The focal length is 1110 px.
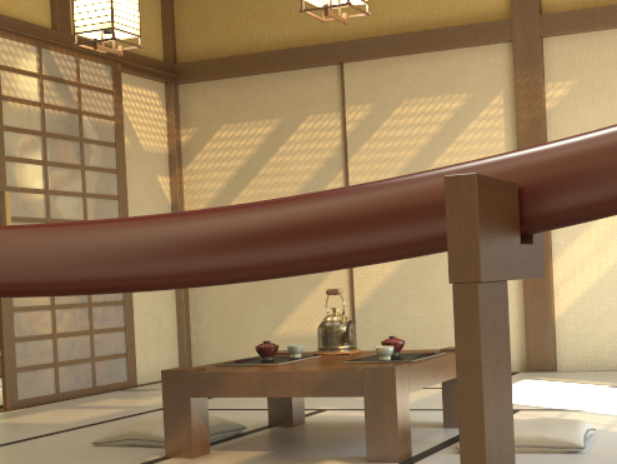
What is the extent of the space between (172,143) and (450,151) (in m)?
2.19

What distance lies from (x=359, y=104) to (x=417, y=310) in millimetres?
1531

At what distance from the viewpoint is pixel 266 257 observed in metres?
0.81

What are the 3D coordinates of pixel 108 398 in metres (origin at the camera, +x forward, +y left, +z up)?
(7.01, 1.26, -1.05)

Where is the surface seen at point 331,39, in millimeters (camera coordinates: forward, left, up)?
(8070, -171, 1377)

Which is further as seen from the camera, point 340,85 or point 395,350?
point 340,85

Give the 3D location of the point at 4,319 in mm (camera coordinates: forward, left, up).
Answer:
(6655, 1787, -520)

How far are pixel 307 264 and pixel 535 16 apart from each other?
22.5 ft

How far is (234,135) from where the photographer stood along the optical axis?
27.7 feet

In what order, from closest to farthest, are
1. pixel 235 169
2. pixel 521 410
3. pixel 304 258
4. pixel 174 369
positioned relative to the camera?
pixel 304 258
pixel 174 369
pixel 521 410
pixel 235 169

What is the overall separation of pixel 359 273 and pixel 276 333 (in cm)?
81

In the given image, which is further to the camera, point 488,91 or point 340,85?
point 340,85

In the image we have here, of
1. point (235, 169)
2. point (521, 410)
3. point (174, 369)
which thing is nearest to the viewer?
point (174, 369)

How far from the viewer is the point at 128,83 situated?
26.8 ft

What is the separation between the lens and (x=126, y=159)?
318 inches

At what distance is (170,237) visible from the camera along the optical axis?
33.2 inches

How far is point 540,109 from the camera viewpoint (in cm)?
731

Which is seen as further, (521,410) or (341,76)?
(341,76)

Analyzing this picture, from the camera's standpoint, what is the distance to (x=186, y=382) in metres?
4.37

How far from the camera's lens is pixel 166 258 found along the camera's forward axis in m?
0.84

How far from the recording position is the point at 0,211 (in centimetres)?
670

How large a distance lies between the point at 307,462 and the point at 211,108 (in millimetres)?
4824

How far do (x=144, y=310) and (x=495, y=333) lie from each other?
299 inches
